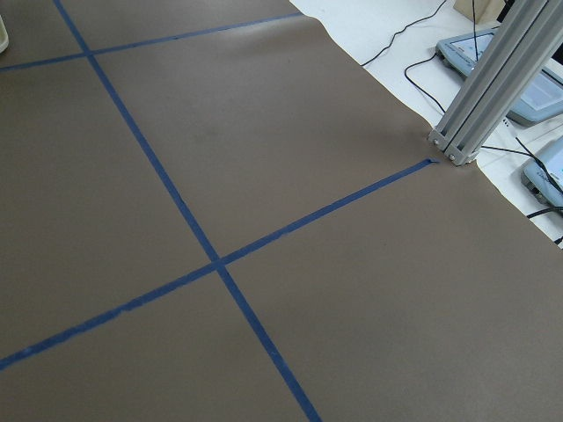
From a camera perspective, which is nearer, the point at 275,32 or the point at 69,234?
the point at 69,234

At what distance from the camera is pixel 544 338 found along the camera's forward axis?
446mm

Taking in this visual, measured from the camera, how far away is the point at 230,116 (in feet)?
1.88

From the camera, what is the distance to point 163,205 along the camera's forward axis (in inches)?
18.31

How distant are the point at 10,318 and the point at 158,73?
38.6 cm

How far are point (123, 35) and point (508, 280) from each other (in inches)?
25.68

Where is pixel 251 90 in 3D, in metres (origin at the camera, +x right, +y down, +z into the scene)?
(-0.047, -0.179, 0.613)

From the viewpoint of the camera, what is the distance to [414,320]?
432mm

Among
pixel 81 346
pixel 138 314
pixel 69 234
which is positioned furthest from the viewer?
pixel 69 234

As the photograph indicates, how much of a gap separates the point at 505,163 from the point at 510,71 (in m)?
0.35

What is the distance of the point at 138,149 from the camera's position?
0.51m

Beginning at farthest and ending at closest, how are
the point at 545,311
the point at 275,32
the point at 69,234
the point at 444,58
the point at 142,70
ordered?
the point at 444,58 → the point at 275,32 → the point at 142,70 → the point at 545,311 → the point at 69,234

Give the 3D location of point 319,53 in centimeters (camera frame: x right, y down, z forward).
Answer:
(6.4, -27.1, 70.3)

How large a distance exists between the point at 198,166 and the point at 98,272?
17.4cm

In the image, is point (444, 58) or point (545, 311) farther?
point (444, 58)

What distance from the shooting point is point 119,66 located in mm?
596

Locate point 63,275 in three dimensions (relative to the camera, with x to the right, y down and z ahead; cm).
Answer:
(-21.3, 6.5, 39.7)

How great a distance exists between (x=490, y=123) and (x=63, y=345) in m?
0.54

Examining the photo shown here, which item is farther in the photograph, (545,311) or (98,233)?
(545,311)

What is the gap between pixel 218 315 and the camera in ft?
1.31

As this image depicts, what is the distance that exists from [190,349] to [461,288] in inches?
12.04

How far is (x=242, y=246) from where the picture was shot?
1.477ft

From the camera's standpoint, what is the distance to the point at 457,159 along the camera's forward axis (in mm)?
575
